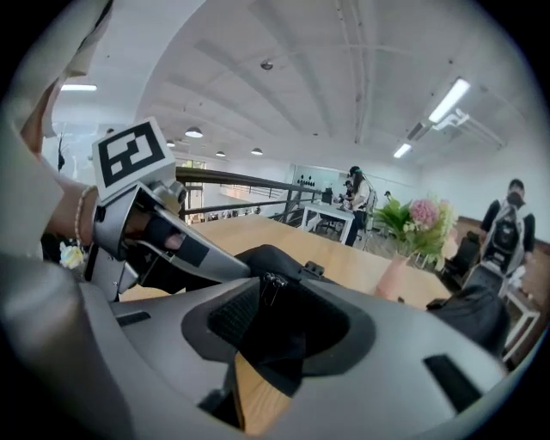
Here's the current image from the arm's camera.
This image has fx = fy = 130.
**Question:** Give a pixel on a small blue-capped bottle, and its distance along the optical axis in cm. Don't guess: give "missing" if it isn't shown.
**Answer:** missing

